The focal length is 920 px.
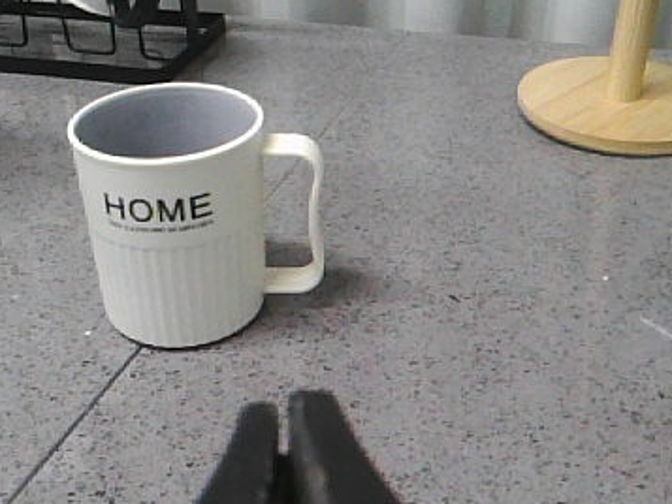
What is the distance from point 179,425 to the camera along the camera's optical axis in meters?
0.37

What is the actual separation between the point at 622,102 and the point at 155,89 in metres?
0.32

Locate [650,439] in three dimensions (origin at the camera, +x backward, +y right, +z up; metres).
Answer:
(-0.369, 0.119, -0.071)

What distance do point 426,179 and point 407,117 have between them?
86 millimetres

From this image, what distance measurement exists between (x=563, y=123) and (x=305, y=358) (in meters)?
0.26

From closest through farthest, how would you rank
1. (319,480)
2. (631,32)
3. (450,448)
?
(319,480), (450,448), (631,32)

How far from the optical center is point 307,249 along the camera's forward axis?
48.0cm

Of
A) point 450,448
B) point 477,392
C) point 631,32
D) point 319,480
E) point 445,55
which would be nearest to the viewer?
point 319,480

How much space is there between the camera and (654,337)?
42.1 cm

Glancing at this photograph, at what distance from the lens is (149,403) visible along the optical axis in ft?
1.25

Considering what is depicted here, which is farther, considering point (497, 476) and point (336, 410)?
point (497, 476)

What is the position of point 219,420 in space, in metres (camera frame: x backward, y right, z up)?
(-0.374, -0.047, -0.068)

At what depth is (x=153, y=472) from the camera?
35.1cm

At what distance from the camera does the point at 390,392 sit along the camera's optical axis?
0.39m

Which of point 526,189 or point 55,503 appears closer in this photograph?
point 55,503

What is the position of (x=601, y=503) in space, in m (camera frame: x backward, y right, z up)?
(-0.343, 0.094, -0.089)

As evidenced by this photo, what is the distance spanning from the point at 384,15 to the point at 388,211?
1.112 ft

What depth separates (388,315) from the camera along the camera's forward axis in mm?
434

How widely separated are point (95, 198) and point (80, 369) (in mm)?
78

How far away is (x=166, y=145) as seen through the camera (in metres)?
0.42

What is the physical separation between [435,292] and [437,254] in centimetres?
3.2

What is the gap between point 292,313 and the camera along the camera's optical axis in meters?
0.43

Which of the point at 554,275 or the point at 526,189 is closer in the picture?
the point at 554,275
